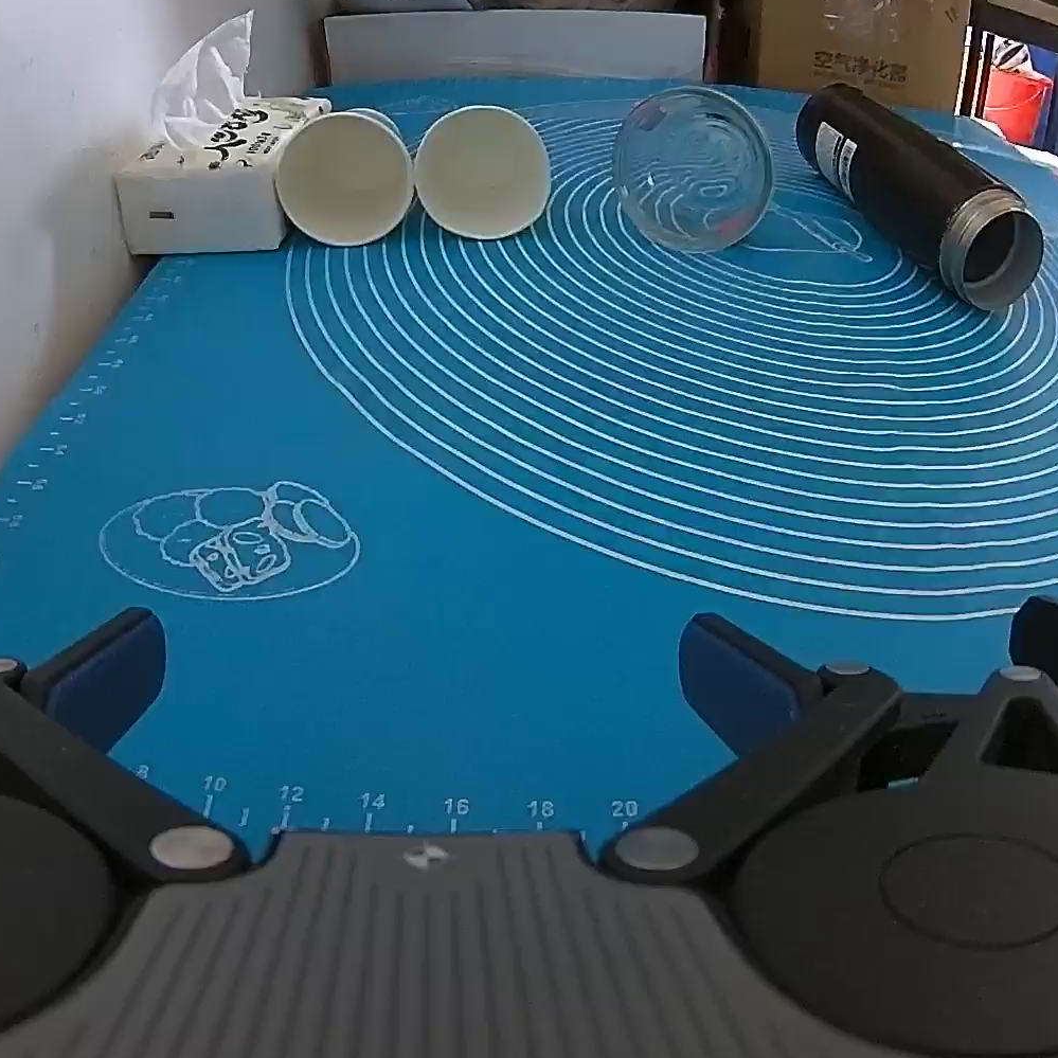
What does the white paper cup at pixel <482, 165> measure across? Report lengths in millimeters. Answer in a sentence.
=> My estimate is 68 mm.
The white box at pixel <394, 47> or the black cylindrical bottle, farther from camera? Answer in a sentence.
=> It's the white box.
